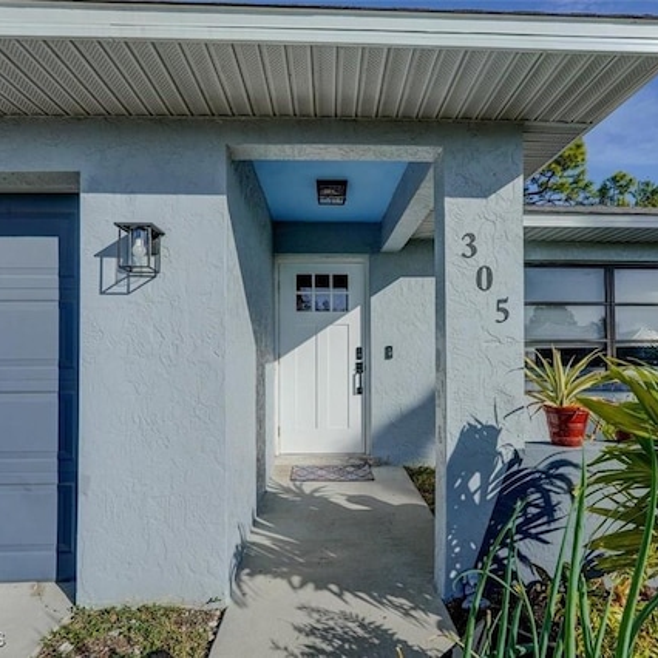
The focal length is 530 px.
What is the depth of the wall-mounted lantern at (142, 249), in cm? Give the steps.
Edges: (139, 222), (139, 277)
Real span ≈ 30.3 cm
Span in the image = 277 - 222 = 55 px
Depth = focal length × real span / span in the image = 530 × 30.3 / 55 = 292.0 cm
